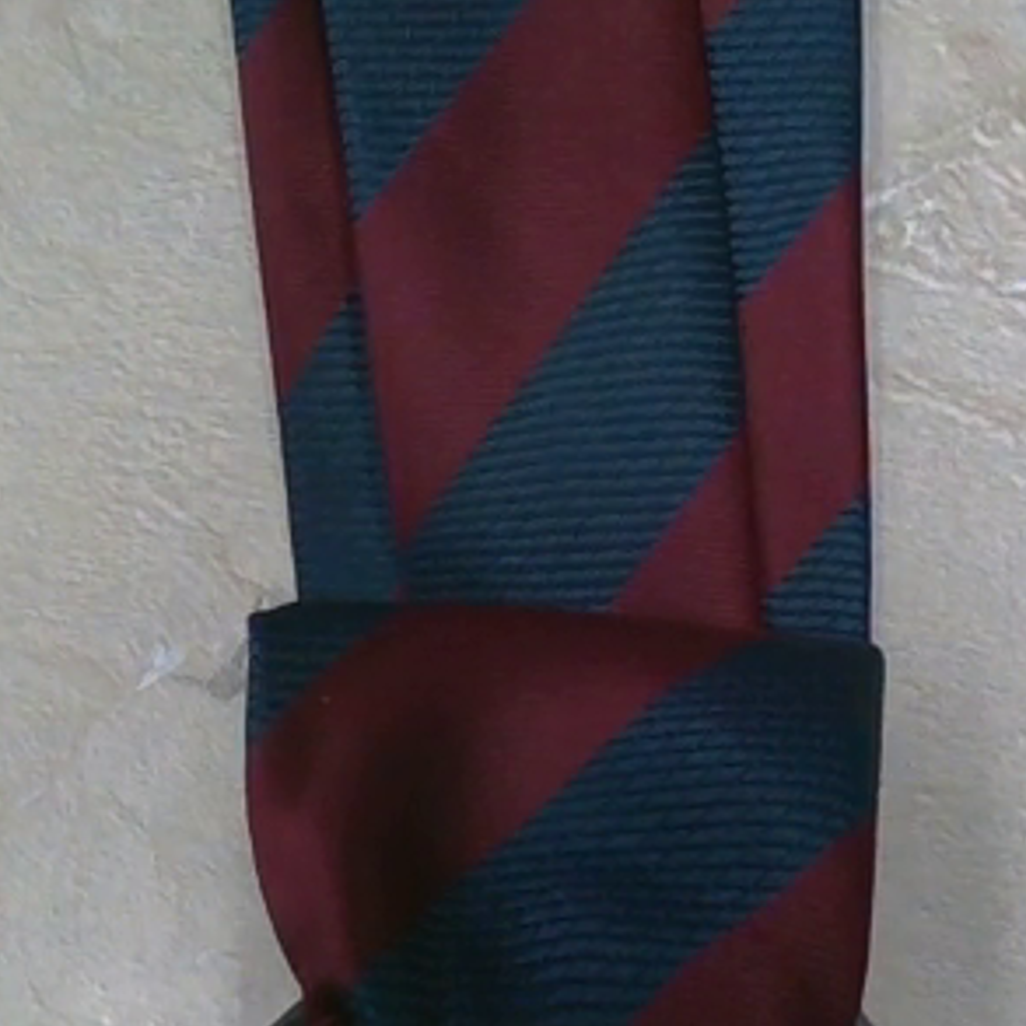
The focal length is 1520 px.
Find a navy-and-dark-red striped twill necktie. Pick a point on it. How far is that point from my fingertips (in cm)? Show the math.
Where the fingertips would meet: pixel (599, 981), depth ≈ 14.8 cm
Navy-and-dark-red striped twill necktie: pixel (565, 670), depth ≈ 12.1 cm
Forward = object depth - fingertip depth = 12.1 - 14.8 = -2.7 cm
Right of the fingertips ≈ -0.1 cm
Down from the fingertips ≈ -2.9 cm
Straight-line distance = √(forward² + right² + down²) = √((-2.7)² + (-0.1)² + (-2.9)²) = 4.0 cm
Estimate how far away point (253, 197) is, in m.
0.148
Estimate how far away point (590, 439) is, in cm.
14.5
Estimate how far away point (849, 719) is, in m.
0.121
